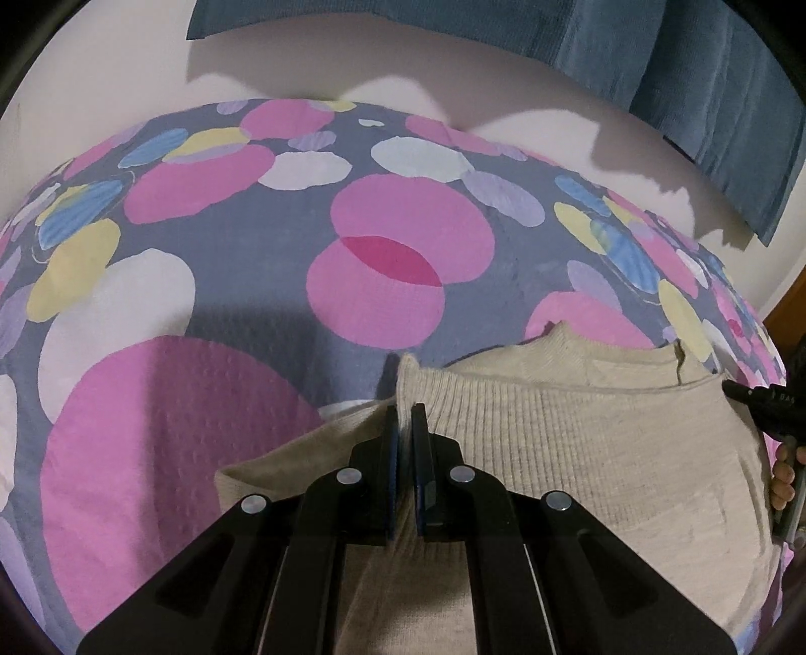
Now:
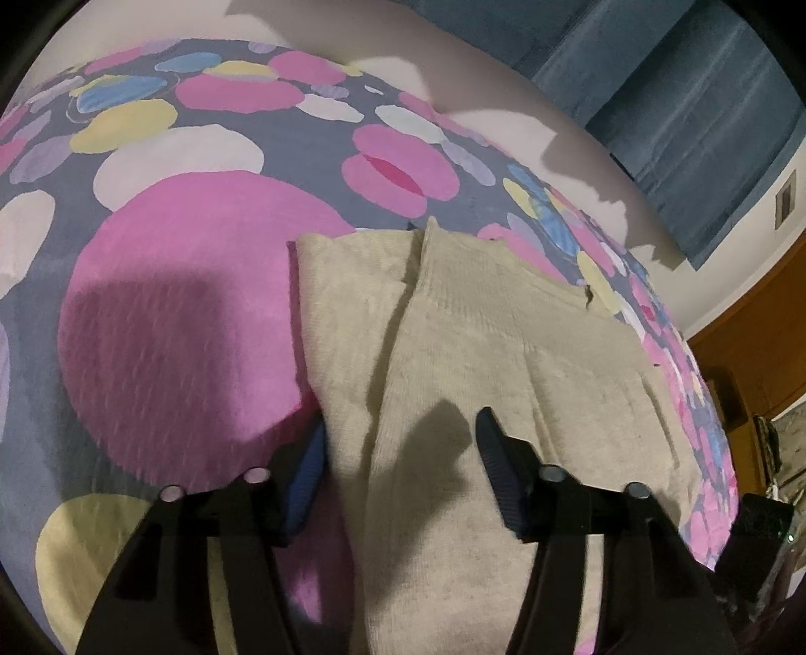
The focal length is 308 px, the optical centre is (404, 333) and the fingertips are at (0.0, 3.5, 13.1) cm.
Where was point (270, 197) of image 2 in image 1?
[192, 381]
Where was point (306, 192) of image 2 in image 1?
[241, 352]
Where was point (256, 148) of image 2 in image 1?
[190, 281]
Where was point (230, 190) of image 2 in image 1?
[149, 379]
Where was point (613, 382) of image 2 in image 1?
[707, 492]
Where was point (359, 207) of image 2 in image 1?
[326, 358]
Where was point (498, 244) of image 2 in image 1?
[558, 335]
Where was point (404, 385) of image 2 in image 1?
out of view
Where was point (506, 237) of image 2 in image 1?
[569, 310]
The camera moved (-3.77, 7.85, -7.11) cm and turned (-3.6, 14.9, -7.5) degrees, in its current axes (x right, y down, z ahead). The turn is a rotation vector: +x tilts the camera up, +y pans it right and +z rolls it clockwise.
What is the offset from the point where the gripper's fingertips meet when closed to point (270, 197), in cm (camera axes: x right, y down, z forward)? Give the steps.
Match in image 1: (192, 381)
Lens distortion: too large to triangulate
Depth by eye ~ 15.2 cm
Right of the camera ~ -7.7 cm
Down from the camera ~ -7.8 cm
Offset = (right, down, depth) - fingertips = (-7.7, -7.8, 15.2) - (0.0, 3.5, 13.1) = (-7.7, -11.3, 2.1) cm
Between the fingers? no
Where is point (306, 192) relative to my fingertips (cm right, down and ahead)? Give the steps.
Match in image 1: (241, 352)
Lens distortion: large, but it has little effect on this depth
With the camera's turn undone = (241, 352) rotated by (3.6, -14.9, 7.5) degrees = (119, 303)
Parallax in x = 119 - 306 = -187 px
Pixels from centre = 119 - 404 = -285 px
Depth = (focal length * move right - pixels from centre * move ahead) / parallax = (308 * (-3.77) - (-285) * (-7.11)) / (-187) = (-1161.16 - 2026.35) / (-187) = -3187.51 / (-187) = 17.0 cm
Right of the camera ~ -6.1 cm
Down from the camera ~ -8.7 cm
Offset = (right, down, depth) - fingertips = (-6.1, -8.7, 17.0) - (0.0, 3.5, 13.1) = (-6.1, -12.2, 3.9) cm
Between the fingers? no
